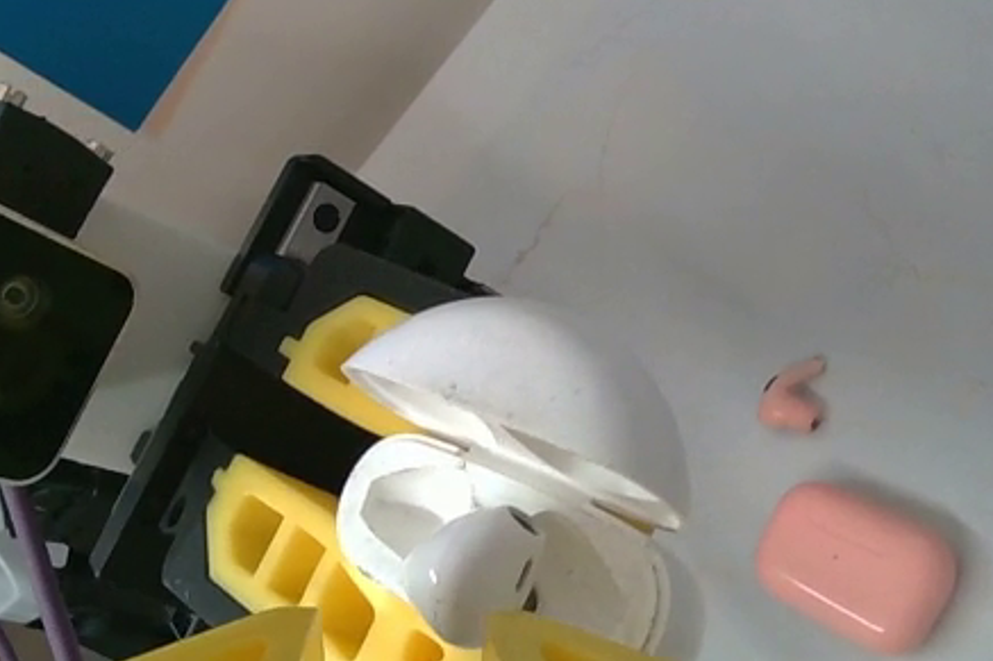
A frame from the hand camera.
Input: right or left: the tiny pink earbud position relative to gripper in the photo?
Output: right
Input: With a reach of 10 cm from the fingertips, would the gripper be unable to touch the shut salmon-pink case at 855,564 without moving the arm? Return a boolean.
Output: True
